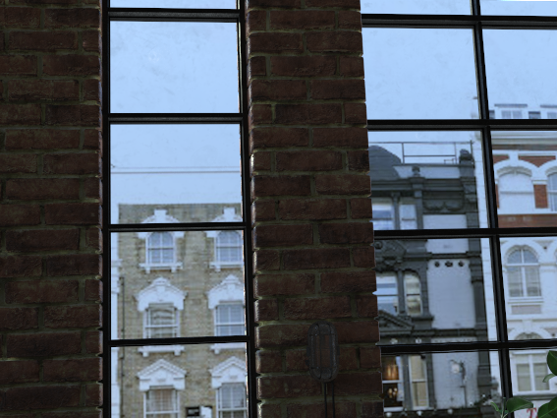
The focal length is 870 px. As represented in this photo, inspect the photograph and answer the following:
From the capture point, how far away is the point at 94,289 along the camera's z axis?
219 cm

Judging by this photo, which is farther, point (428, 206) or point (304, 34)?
point (428, 206)

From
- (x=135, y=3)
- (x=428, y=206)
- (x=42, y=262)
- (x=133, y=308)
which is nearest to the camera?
(x=42, y=262)

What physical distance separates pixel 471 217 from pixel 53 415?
1.35 m

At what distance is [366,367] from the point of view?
225 cm

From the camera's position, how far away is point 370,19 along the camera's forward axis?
270cm

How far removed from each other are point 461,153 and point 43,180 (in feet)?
4.17

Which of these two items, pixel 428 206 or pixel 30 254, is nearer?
pixel 30 254

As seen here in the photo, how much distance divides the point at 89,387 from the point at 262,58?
97cm

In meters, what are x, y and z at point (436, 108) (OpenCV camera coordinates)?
(0.49, -0.31, 2.71)

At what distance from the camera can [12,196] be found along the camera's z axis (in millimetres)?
2204

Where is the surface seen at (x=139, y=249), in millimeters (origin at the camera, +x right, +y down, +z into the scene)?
(-379, 110, 2369)

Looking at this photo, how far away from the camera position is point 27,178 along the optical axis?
223 centimetres

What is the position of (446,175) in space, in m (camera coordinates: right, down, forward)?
(0.52, -0.10, 2.68)

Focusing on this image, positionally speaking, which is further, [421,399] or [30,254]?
[421,399]

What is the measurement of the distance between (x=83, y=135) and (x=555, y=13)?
5.19 ft

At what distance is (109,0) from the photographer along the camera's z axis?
2.48 meters

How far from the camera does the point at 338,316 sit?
226cm

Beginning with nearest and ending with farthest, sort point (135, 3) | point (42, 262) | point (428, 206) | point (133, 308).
point (42, 262)
point (133, 308)
point (135, 3)
point (428, 206)

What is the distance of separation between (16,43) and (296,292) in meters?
0.99

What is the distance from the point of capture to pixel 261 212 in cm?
228

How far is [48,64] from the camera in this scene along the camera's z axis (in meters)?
2.28

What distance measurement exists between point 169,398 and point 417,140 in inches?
42.8
